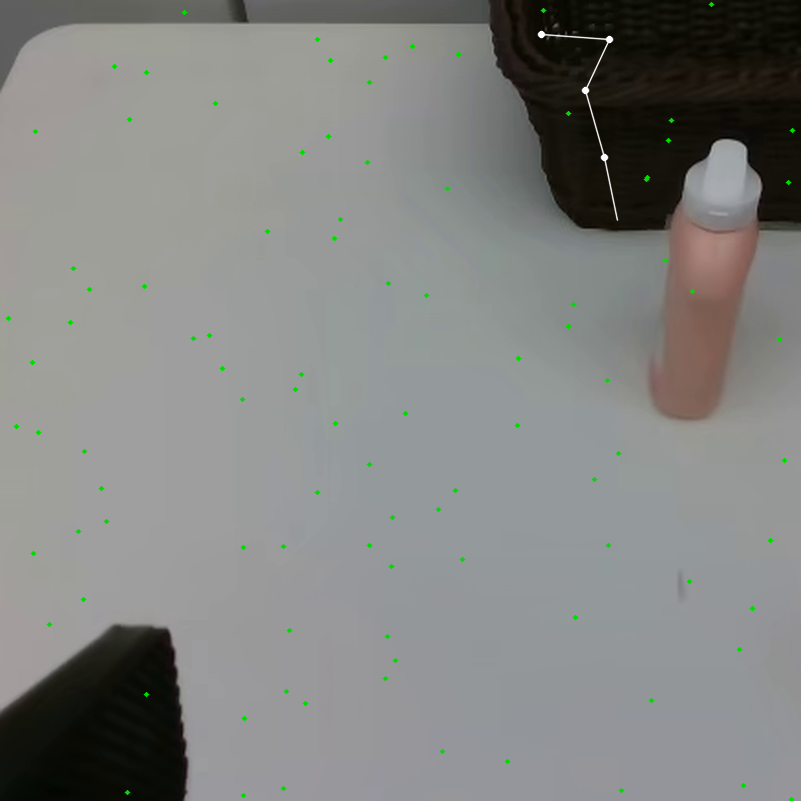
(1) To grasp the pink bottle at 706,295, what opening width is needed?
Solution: 2.9 cm
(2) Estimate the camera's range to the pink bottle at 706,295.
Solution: 41.1 cm
